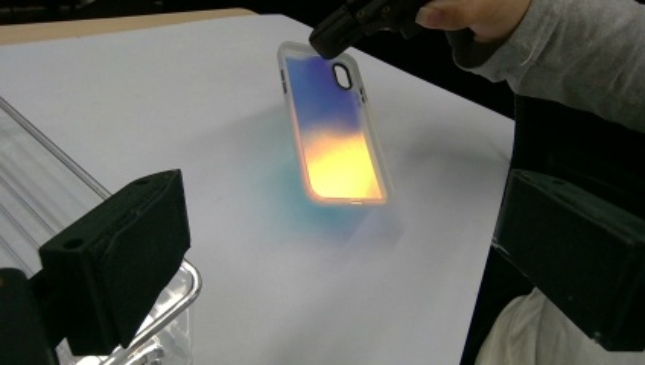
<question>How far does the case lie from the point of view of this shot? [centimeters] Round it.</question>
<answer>27 centimeters or so.</answer>
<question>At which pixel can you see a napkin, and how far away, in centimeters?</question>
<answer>This photo doesn't show any napkin.</answer>
